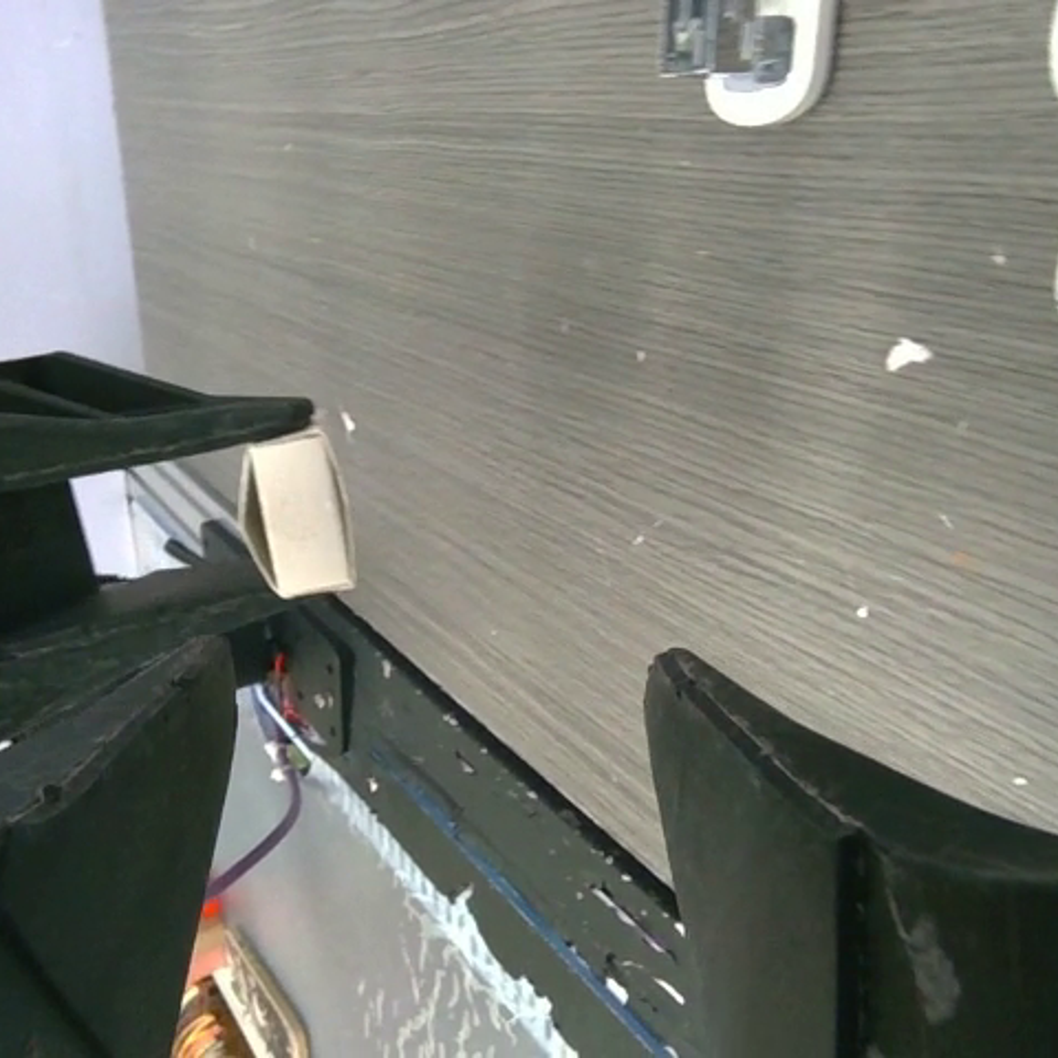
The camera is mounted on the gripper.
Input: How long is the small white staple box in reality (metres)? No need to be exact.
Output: 0.03 m.
